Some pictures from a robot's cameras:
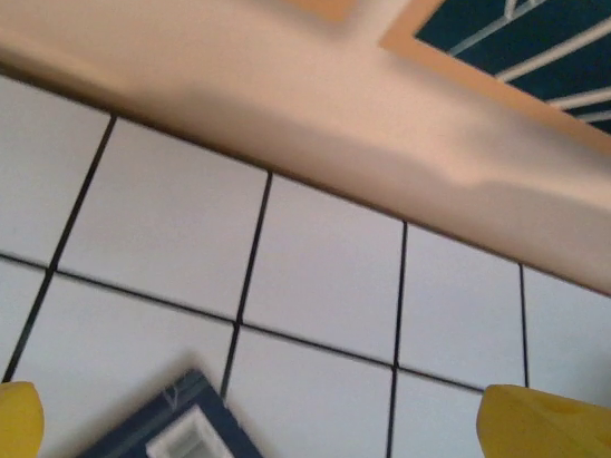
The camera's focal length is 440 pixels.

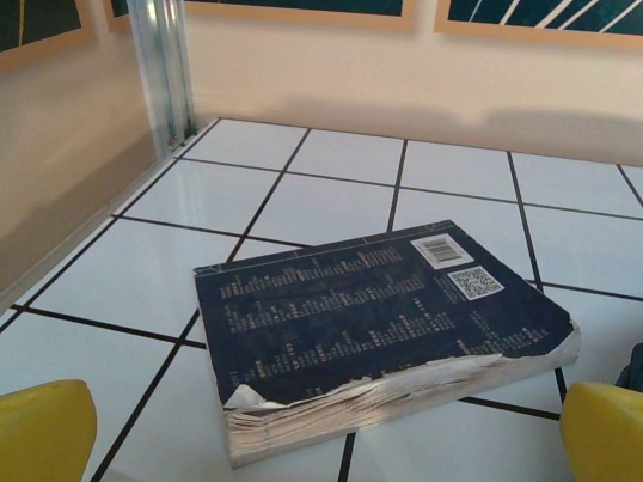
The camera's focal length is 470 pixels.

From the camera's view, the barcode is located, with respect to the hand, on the right.
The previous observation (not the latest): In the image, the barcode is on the left.
